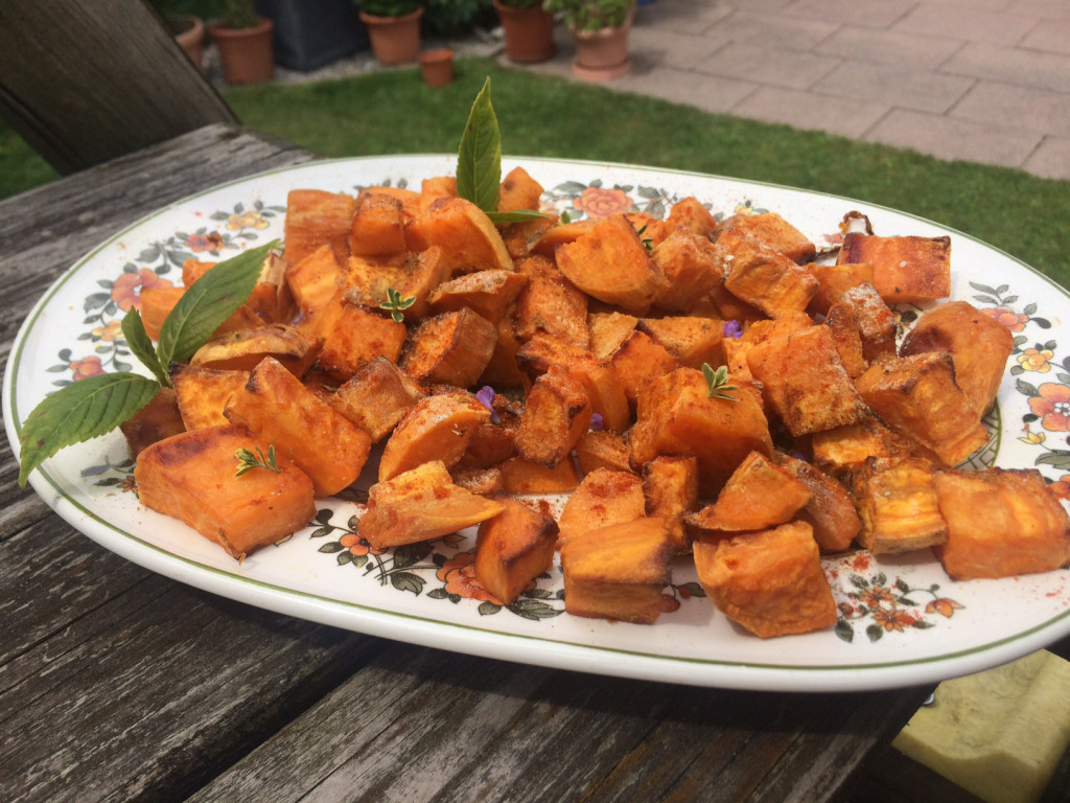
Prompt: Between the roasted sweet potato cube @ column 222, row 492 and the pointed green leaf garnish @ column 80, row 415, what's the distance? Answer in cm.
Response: 5.4 cm

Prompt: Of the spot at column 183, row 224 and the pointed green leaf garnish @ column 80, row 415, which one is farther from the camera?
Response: The spot at column 183, row 224

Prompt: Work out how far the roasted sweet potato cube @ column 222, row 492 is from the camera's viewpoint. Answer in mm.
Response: 319 mm

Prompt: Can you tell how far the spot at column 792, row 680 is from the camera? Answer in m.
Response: 0.279 m

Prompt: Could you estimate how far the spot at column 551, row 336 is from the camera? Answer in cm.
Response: 36.4 cm

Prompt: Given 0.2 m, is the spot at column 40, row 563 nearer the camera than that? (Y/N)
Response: N

